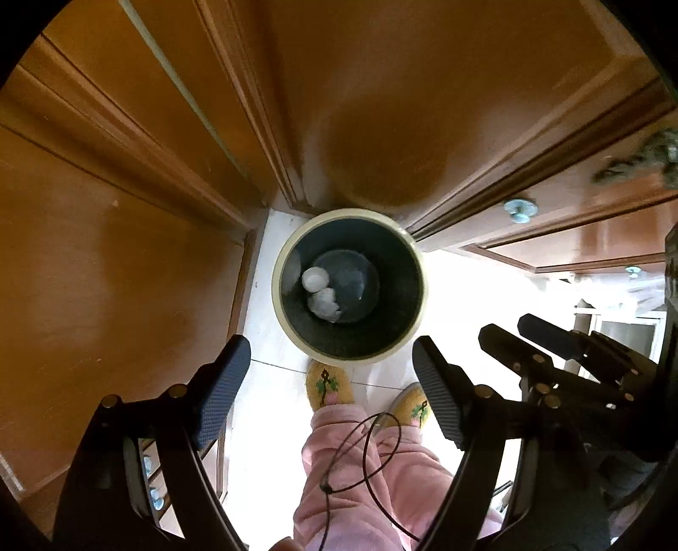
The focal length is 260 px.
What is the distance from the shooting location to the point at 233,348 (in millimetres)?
102

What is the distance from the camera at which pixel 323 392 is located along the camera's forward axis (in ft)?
1.632

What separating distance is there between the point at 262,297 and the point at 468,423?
51.0cm

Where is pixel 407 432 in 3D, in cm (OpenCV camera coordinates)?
(16.4, 36.9, 50.5)

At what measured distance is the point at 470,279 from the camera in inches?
22.59

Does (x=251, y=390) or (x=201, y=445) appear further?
(x=251, y=390)

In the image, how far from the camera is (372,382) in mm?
564

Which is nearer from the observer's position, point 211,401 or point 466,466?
point 466,466

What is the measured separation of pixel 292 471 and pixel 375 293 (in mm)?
504

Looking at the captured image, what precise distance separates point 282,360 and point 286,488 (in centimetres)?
39.0

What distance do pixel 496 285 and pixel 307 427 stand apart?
0.576m

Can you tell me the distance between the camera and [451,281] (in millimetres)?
571

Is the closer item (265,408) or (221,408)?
(221,408)

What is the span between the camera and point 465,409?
0.220 feet

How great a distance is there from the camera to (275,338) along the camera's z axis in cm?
53.7

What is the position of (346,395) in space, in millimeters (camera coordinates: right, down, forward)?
(24, 258, 501)

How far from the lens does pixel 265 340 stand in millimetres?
535

